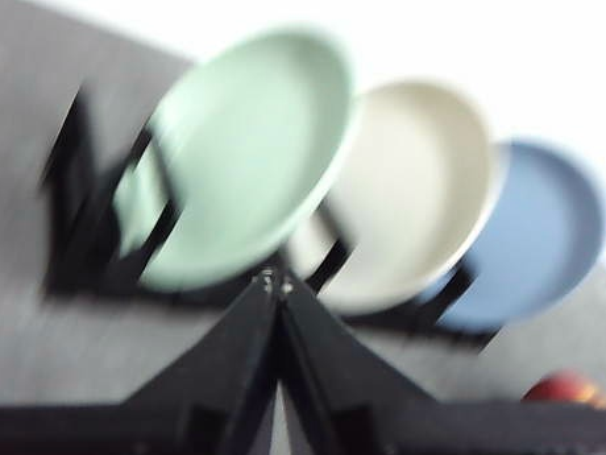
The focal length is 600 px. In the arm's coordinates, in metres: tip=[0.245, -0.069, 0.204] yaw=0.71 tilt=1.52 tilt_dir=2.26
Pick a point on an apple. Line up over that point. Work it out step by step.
Apple: pixel (564, 389)
Where the gripper would land: below the image
Gap right in the image: about 0.305 m
Gap up in the image: about 0.231 m
Image right, in the arm's axes = (cos(yaw), sin(yaw)) = (cos(0.71), sin(0.71)) = (0.758, 0.652)
Image up, in the arm's axes = (-sin(yaw), cos(yaw)) = (-0.652, 0.758)
Move = gap right * image right + gap up * image up = 0.305 * (0.758, 0.652) + 0.231 * (-0.652, 0.758) = (0.081, 0.374) m
Goal = tip + move = (0.245, -0.069) + (0.081, 0.374) = (0.326, 0.305) m
Length of the move = sqrt(0.081^2 + 0.374^2) = 0.383 m
Lined up before moving (within 0.02 m)? 0.383 >= 0.02, so no
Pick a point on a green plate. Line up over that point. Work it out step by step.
Green plate: pixel (243, 154)
Where the gripper would land: below the image
Gap right in the image: about 0.016 m
Gap up in the image: about 0.270 m
Image right, in the arm's axes = (cos(yaw), sin(yaw)) = (cos(0.71), sin(0.71)) = (0.758, 0.652)
Image up, in the arm's axes = (-sin(yaw), cos(yaw)) = (-0.652, 0.758)
Move = gap right * image right + gap up * image up = 0.016 * (0.758, 0.652) + 0.270 * (-0.652, 0.758) = (-0.164, 0.215) m
Goal = tip + move = (0.245, -0.069) + (-0.164, 0.215) = (0.081, 0.146) m
Length of the move = sqrt((-0.164)^2 + 0.215^2) = 0.270 m
Lined up before moving (within 0.02 m)? 0.270 >= 0.02, so no
